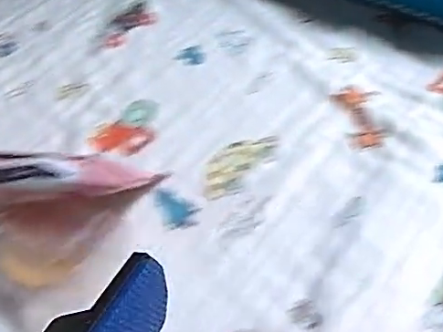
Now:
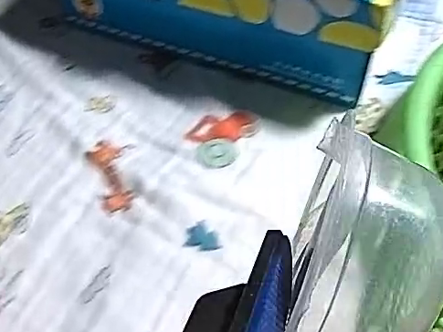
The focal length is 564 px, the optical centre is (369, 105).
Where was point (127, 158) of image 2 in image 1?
[375, 102]
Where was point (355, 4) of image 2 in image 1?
out of view
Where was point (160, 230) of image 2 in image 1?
[412, 166]
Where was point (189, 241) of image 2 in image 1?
[440, 177]
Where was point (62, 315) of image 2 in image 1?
[313, 237]
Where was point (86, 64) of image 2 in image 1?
[325, 18]
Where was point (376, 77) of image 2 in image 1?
out of view
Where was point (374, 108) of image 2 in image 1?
out of view
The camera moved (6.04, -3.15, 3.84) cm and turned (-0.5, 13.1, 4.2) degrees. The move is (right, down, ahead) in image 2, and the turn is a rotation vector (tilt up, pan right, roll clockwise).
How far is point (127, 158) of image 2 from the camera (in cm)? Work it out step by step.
In image 1: (375, 102)
Lens distortion: too large to triangulate
Depth ≈ 29.2 cm
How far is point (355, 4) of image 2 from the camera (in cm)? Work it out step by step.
In image 1: out of view, so can't triangulate
Depth ≈ 29.1 cm
